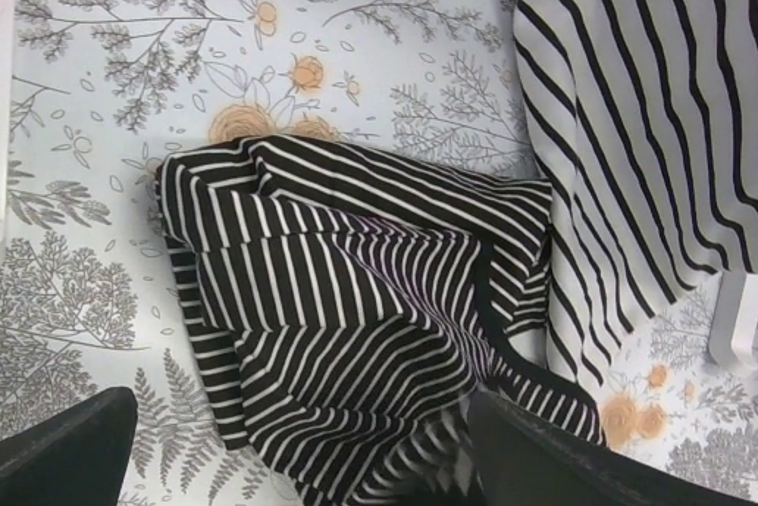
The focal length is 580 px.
**Question:** what sideways move puts the gripper in line with the black-and-white striped garment at <357, 284> (cm)?
**Answer:** About 2.7 centimeters right.

**Question:** By how much should the gripper move forward to bring its tips level with the black-and-white striped garment at <357, 284> (cm)?
**Answer:** Estimated 12.5 centimeters.

